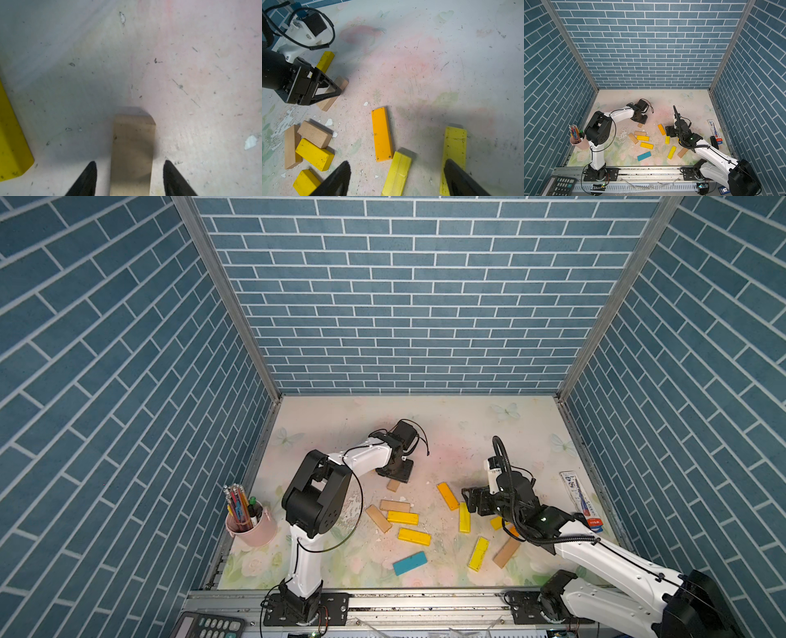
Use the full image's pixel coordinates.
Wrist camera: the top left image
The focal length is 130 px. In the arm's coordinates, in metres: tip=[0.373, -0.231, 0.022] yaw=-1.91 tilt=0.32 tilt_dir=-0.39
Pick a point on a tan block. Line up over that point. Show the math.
Tan block: at (132, 146)
Going straight down, the gripper lands at: (129, 162)
Error right in the image ≈ 0.001 m
Error up in the image ≈ 0.017 m
Image right, in the arm's axes = (cos(yaw), sin(yaw)) = (cos(-1.91), sin(-1.91)) = (-0.333, -0.943)
Image up, in the arm's axes = (-sin(yaw), cos(yaw)) = (0.943, -0.333)
Move = error right × image right + error up × image up = 0.001 × (-0.333, -0.943) + 0.017 × (0.943, -0.333) = (0.016, -0.007) m
Target = tip + move = (0.373, -0.231) + (0.016, -0.007) = (0.389, -0.238) m
Distance to move = √(0.016² + (-0.007)²) = 0.017 m
Lined up already (within 0.02 m)? 0.017 < 0.02, so yes
